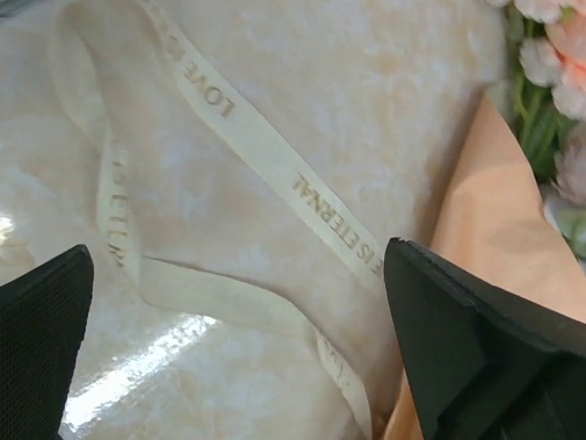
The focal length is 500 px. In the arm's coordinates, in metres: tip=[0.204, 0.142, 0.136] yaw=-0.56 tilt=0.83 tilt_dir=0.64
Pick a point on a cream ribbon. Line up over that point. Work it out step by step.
Cream ribbon: pixel (180, 288)
Spot straight below the gripper: (158, 201)
Offset right in the picture ≈ 0.011 m
Offset up in the picture ≈ -0.050 m
Picture right, in the arm's axes = (cos(yaw), sin(yaw)) = (cos(-0.56), sin(-0.56)) = (0.847, -0.531)
Picture up, in the arm's axes = (-sin(yaw), cos(yaw)) = (0.531, 0.847)
Move = offset right * picture right + offset up * picture up = 0.011 * (0.847, -0.531) + (-0.050) * (0.531, 0.847) = (-0.017, -0.048) m
Target = tip + move = (0.204, 0.142) + (-0.017, -0.048) = (0.187, 0.094) m
Distance to move = sqrt((-0.017)^2 + (-0.048)^2) = 0.051 m
Lined up before the move (within 0.02 m)? 0.051 >= 0.02, so no
